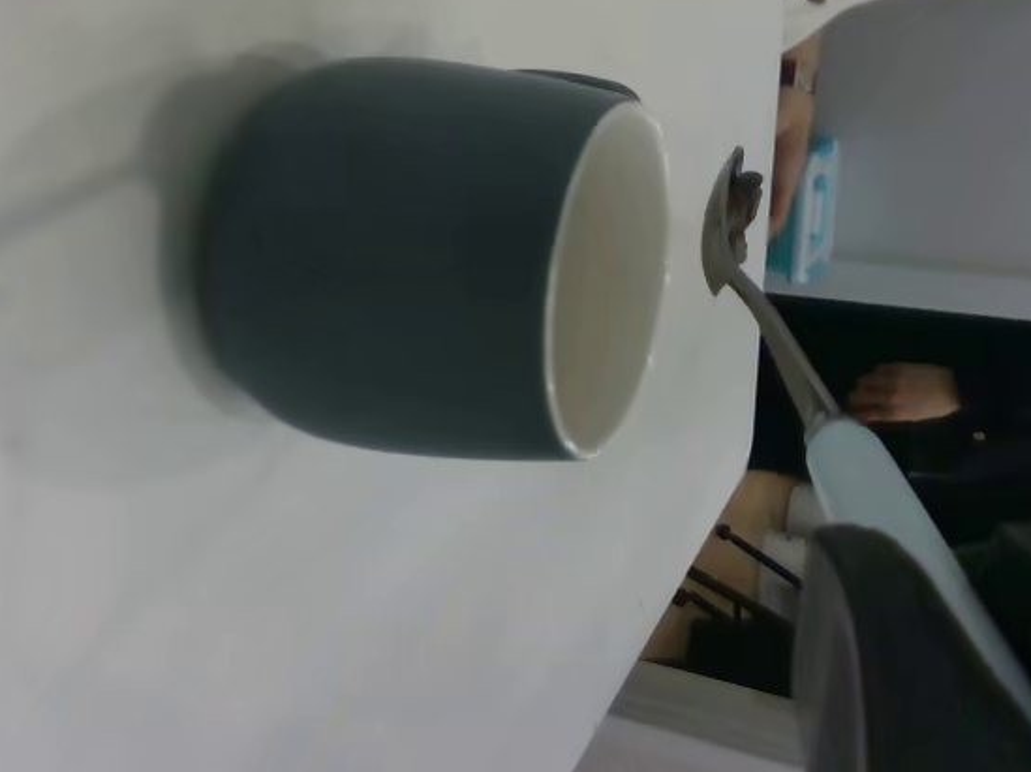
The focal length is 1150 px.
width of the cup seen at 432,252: 11 centimeters.
